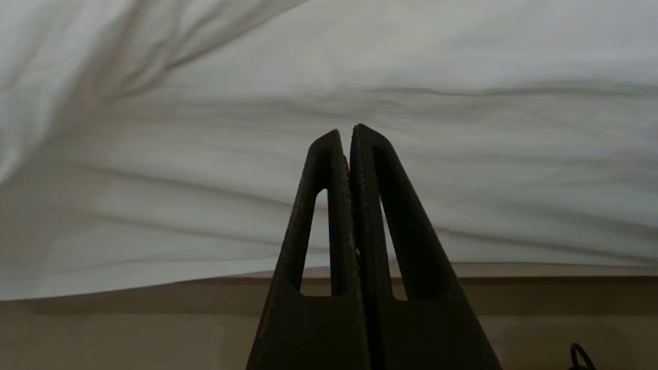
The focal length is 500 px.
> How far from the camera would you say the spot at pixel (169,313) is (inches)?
~32.1 inches
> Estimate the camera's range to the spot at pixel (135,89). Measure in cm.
~36.1 centimeters
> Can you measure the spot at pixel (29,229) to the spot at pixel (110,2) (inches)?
~12.2 inches
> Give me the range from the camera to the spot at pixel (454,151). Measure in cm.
~40.3 centimeters
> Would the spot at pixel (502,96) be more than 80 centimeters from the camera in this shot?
no
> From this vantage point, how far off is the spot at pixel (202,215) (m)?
~0.465 meters
